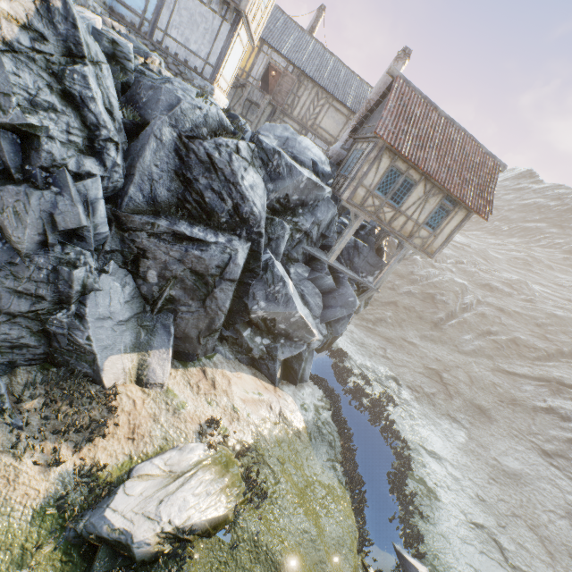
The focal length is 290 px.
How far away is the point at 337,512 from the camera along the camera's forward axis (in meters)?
10.0

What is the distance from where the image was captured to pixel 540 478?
18.3m

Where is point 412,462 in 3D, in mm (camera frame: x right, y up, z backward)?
(7103, -9914, -16062)

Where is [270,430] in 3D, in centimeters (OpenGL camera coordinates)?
(-60, -556, -1102)

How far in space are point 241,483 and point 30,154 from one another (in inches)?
374

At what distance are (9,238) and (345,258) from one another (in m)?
14.5

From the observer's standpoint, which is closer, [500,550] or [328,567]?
[328,567]

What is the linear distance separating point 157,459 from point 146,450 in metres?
0.43

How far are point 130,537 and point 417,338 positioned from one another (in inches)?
1170

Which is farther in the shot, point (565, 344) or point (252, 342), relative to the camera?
point (565, 344)

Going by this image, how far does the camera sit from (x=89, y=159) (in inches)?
262

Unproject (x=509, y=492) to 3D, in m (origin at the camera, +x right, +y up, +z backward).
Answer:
(13.10, -12.11, -16.73)

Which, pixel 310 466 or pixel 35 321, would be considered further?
pixel 310 466

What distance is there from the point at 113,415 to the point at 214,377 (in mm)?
3667

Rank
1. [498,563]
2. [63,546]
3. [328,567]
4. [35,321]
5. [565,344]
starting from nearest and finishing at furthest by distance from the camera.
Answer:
1. [63,546]
2. [35,321]
3. [328,567]
4. [498,563]
5. [565,344]

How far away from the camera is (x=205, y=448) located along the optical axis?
841cm

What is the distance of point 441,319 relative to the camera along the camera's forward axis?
3294 cm

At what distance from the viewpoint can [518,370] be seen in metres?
28.0

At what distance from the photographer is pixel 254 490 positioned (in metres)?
8.13

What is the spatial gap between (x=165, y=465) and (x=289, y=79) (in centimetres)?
2473

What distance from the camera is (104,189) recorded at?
726cm

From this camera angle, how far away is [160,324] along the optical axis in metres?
9.20

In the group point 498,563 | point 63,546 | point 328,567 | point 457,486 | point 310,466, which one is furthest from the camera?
point 457,486
